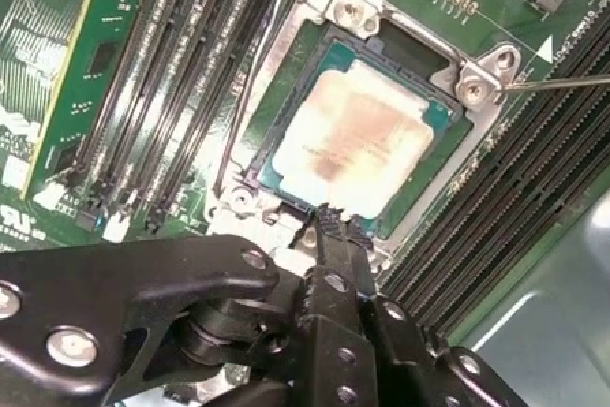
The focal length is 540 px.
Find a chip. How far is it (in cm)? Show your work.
Position in the image: (363, 137)
Opposite edges: (298, 110), (405, 178)
Size in the image = √((405 − 298)² + (178 − 110)²) = 127 px
Real size ≈ 4.3 cm
Depth = focal length × real size ÷ size in the image = 540 × 4.3 ÷ 127 = 18.3 cm
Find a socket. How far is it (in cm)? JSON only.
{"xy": [265, 178], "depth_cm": 18.7}
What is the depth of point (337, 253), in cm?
14.6
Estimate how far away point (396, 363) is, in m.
0.105
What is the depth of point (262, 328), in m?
0.112
